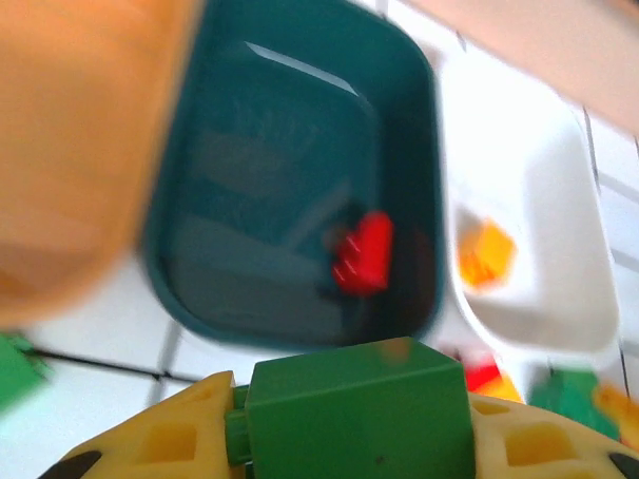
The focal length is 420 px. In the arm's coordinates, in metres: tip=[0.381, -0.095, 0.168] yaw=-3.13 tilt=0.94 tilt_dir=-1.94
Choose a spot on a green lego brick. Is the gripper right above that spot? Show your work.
Green lego brick: at (359, 417)
Going straight down, the gripper lands at: (341, 407)
Gap right in the image ≈ -0.015 m (measured in the arm's xy plane; from this camera angle, the point appears right of the landing spot)
Gap up in the image ≈ -0.002 m
Image right, in the arm's axes = (cos(yaw), sin(yaw)) = (cos(-3.13), sin(-3.13)) = (-1.000, -0.012)
Image up, in the arm's axes = (-sin(yaw), cos(yaw)) = (0.012, -1.000)
Move = gap right × image right + gap up × image up = -0.015 × (-1.000, -0.012) + (-0.002) × (0.012, -1.000) = (0.015, 0.002) m
Target = tip + move = (0.381, -0.095) + (0.015, 0.002) = (0.396, -0.093) m
Length of the move = √(0.015² + 0.002²) = 0.015 m
Lined up (within 0.02 m)? 0.015 < 0.02, so yes
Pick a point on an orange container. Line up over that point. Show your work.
Orange container: at (74, 137)
Going straight down, the gripper lands at: (341, 407)
Gap right in the image ≈ -0.093 m
Gap up in the image ≈ 0.150 m
Image right, in the arm's axes = (cos(yaw), sin(yaw)) = (cos(-3.13), sin(-3.13)) = (-1.000, -0.012)
Image up, in the arm's axes = (-sin(yaw), cos(yaw)) = (0.012, -1.000)
Move = gap right × image right + gap up × image up = -0.093 × (-1.000, -0.012) + 0.150 × (0.012, -1.000) = (0.095, -0.149) m
Target = tip + move = (0.381, -0.095) + (0.095, -0.149) = (0.476, -0.244) m
Length of the move = √(0.095² + (-0.149)²) = 0.177 m
Lined up before the move (within 0.02 m)? 0.177 ≥ 0.02, so no
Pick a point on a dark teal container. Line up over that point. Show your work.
Dark teal container: at (285, 158)
Going straight down, the gripper lands at: (341, 407)
Gap right in the image ≈ 0.034 m (measured in the arm's xy plane; from this camera angle, the point appears left of the landing spot)
Gap up in the image ≈ 0.174 m
Image right, in the arm's axes = (cos(yaw), sin(yaw)) = (cos(-3.13), sin(-3.13)) = (-1.000, -0.012)
Image up, in the arm's axes = (-sin(yaw), cos(yaw)) = (0.012, -1.000)
Move = gap right × image right + gap up × image up = 0.034 × (-1.000, -0.012) + 0.174 × (0.012, -1.000) = (-0.032, -0.174) m
Target = tip + move = (0.381, -0.095) + (-0.032, -0.174) = (0.349, -0.269) m
Length of the move = √((-0.032)² + (-0.174)²) = 0.177 m
Lined up before the move (within 0.02 m)? 0.177 ≥ 0.02, so no
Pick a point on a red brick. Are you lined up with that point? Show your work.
Red brick: at (365, 253)
Going straight down, the gripper lands at: (341, 407)
Gap right in the image ≈ 0.080 m
Gap up in the image ≈ 0.098 m
Image right, in the arm's axes = (cos(yaw), sin(yaw)) = (cos(-3.13), sin(-3.13)) = (-1.000, -0.012)
Image up, in the arm's axes = (-sin(yaw), cos(yaw)) = (0.012, -1.000)
Move = gap right × image right + gap up × image up = 0.080 × (-1.000, -0.012) + 0.098 × (0.012, -1.000) = (-0.079, -0.099) m
Target = tip + move = (0.381, -0.095) + (-0.079, -0.099) = (0.302, -0.194) m
Length of the move = √((-0.079)² + (-0.099)²) = 0.127 m
Lined up (within 0.02 m)? 0.127 ≥ 0.02, so no
